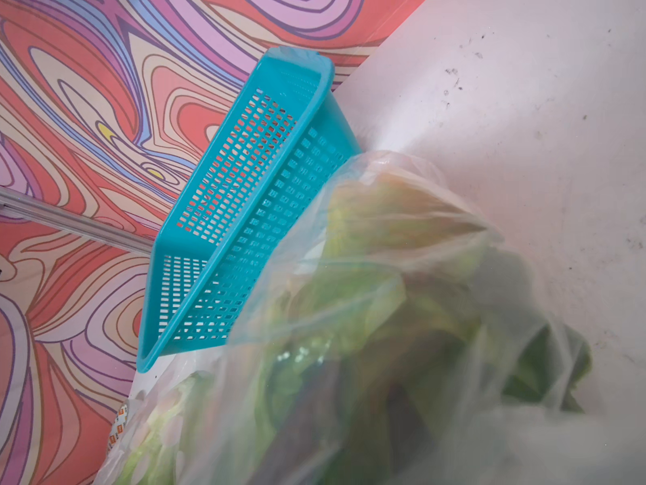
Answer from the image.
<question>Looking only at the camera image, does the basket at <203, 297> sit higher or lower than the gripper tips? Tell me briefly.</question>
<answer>In the camera image, the basket at <203, 297> appears higher than the gripper tips.</answer>
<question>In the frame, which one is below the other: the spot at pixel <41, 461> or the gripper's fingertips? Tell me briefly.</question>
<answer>In the frame, the spot at pixel <41, 461> is below the gripper's fingertips.</answer>
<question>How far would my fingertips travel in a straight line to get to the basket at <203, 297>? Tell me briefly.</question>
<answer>approx 235 mm</answer>
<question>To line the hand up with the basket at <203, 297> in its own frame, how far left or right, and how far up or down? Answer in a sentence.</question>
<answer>The gripper should go 151 mm to the left and 82 mm down.</answer>
